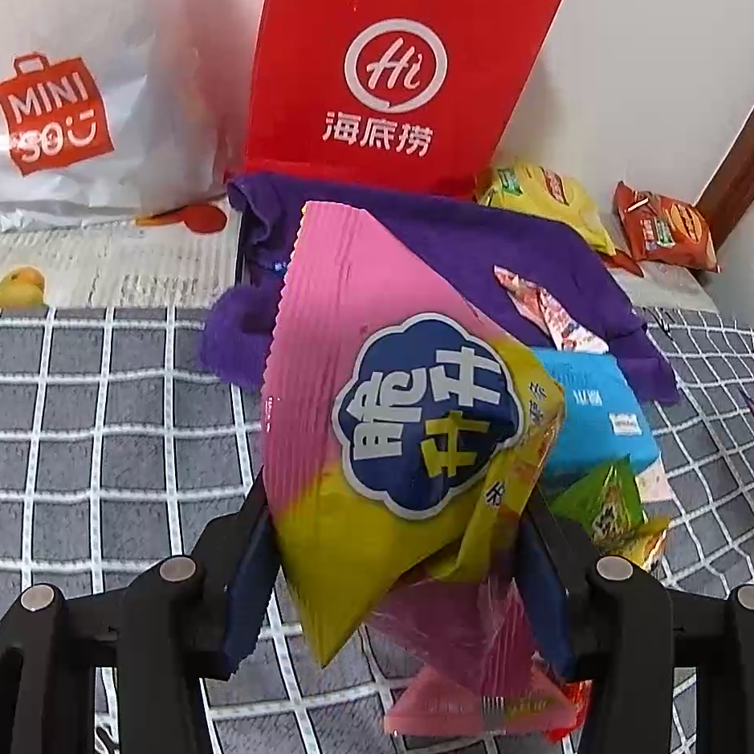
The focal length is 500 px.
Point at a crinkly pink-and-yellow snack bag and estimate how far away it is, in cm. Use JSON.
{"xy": [409, 422], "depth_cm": 8.9}
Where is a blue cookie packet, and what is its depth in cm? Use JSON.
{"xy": [605, 426], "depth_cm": 26.9}
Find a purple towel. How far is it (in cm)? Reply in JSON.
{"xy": [458, 238], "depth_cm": 46.4}
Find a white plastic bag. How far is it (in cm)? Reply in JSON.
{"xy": [43, 2], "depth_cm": 19.5}
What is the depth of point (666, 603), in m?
0.063
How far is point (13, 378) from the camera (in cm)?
23.7
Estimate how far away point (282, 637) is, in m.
0.199
